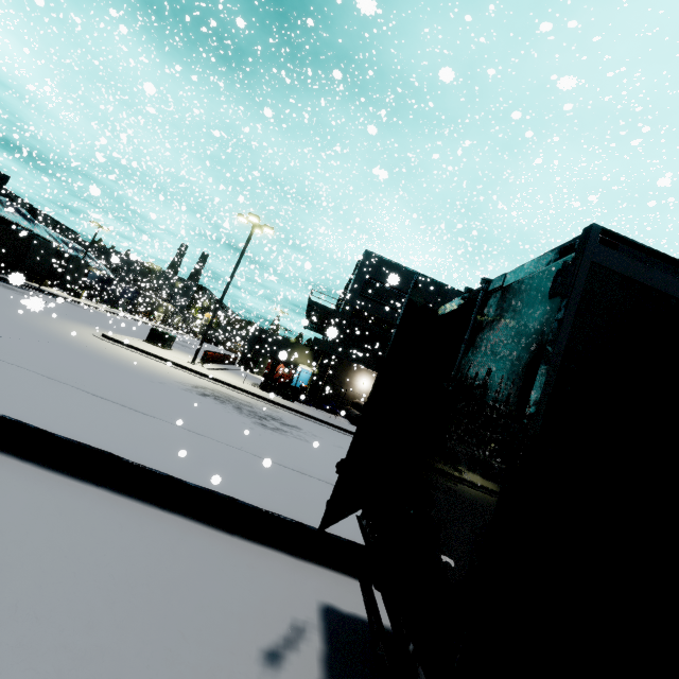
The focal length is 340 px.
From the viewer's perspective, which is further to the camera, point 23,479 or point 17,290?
point 17,290

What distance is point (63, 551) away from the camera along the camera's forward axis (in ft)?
11.2

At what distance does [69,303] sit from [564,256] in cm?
4213

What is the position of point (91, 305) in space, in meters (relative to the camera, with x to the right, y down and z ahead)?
(-31.01, -4.32, 42.50)

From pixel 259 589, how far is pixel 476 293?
13.6ft

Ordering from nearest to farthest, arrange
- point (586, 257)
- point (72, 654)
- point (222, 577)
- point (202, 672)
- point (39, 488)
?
point (586, 257)
point (72, 654)
point (202, 672)
point (222, 577)
point (39, 488)

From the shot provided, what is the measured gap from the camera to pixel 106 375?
10.6 meters

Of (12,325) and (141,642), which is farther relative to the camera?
(12,325)

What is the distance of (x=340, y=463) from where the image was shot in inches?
131

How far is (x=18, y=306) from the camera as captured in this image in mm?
17969

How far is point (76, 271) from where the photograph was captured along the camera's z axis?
34.5 meters

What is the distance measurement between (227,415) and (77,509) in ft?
25.3

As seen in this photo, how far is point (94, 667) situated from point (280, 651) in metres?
1.56

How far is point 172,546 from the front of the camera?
13.5ft

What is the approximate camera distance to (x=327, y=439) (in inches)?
588

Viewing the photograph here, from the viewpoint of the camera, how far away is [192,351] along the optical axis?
31.7 m

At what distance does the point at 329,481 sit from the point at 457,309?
5.43 metres

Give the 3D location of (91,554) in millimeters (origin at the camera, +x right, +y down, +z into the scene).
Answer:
(-2564, 2223, 3514)

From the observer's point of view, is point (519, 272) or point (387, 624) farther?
point (387, 624)

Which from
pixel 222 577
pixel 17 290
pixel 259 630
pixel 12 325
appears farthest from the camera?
pixel 17 290

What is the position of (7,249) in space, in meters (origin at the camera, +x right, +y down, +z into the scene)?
(-27.39, -7.41, 28.05)

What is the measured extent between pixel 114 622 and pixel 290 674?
5.26 ft

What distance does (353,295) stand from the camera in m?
31.5
